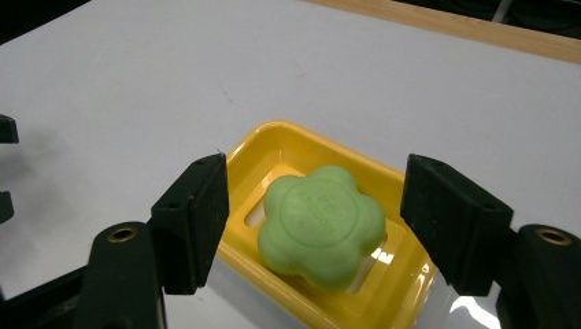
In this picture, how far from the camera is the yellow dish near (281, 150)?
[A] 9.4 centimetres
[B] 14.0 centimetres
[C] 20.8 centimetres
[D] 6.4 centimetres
[C] 20.8 centimetres
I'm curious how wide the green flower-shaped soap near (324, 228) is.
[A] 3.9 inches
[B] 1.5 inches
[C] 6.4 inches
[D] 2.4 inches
[D] 2.4 inches
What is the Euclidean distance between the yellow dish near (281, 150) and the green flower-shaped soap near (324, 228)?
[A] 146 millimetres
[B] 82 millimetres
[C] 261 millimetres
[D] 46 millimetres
[B] 82 millimetres
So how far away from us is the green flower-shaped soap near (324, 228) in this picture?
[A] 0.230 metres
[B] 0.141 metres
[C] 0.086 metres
[B] 0.141 metres
